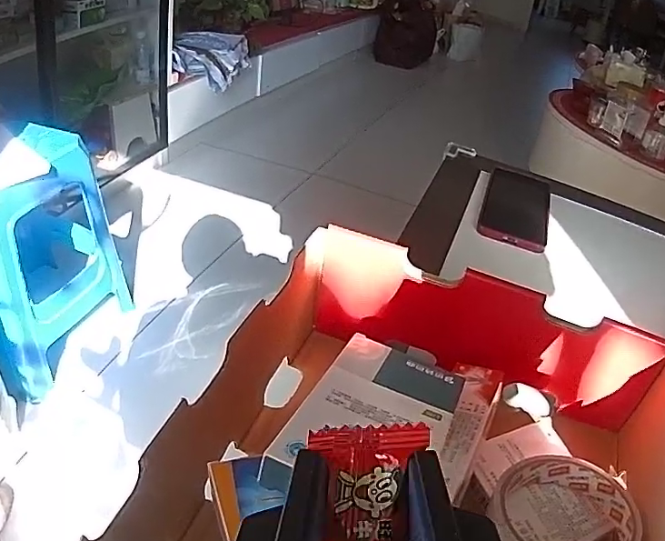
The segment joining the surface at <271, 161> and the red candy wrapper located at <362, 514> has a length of 1.72 meters.
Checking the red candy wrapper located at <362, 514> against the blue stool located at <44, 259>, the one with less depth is the red candy wrapper.
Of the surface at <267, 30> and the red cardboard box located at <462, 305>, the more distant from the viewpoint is the surface at <267, 30>.
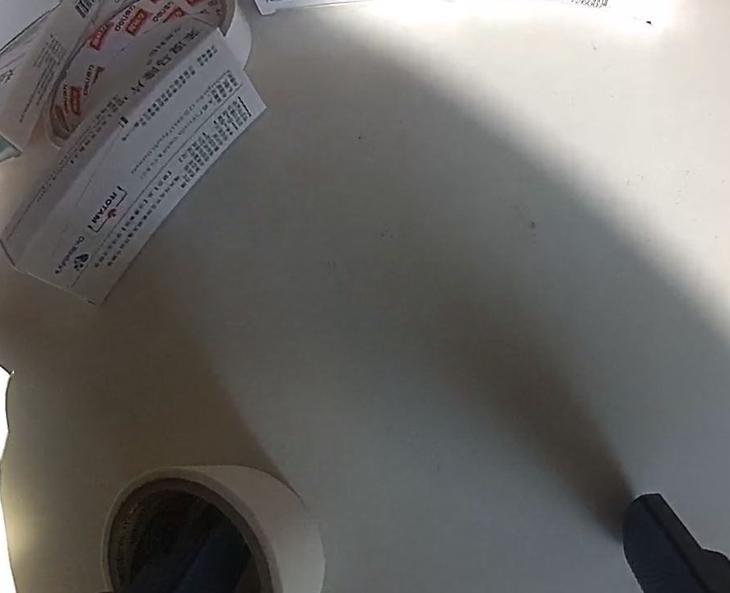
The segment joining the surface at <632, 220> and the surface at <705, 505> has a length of 0.08 meters.
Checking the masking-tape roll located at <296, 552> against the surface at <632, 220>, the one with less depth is the masking-tape roll located at <296, 552>.
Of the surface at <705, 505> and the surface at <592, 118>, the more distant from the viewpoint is the surface at <592, 118>.
